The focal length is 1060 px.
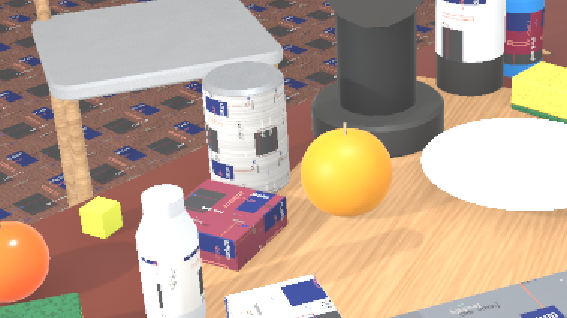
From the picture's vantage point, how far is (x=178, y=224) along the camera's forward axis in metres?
0.772

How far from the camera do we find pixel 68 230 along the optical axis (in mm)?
948

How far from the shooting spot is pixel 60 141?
237.2 cm

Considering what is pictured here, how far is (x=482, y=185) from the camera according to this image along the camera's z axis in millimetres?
961

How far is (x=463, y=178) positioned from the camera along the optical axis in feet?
3.197

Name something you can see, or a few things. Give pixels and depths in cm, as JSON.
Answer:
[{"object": "can", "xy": [247, 126], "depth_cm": 93.6}]

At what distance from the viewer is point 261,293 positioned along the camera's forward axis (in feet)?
2.336

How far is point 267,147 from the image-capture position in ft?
3.122
